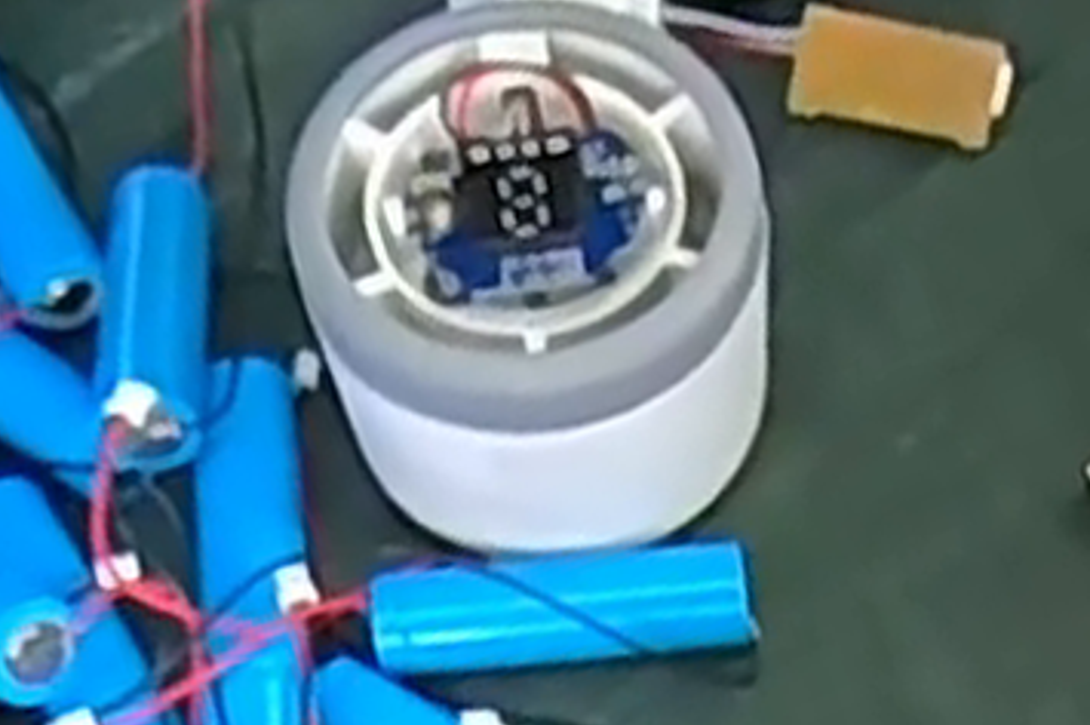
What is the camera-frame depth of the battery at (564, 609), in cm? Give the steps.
Edges: (369, 628), (751, 592)
True span across the view ≈ 5.2 cm
Span in the image = sqrt((751 - 369)^2 + (628 - 592)^2) = 384 px
Focal length ≈ 2310 px
Depth = focal length * true span / span in the image = 2310 * 5.2 / 384 = 31.3 cm
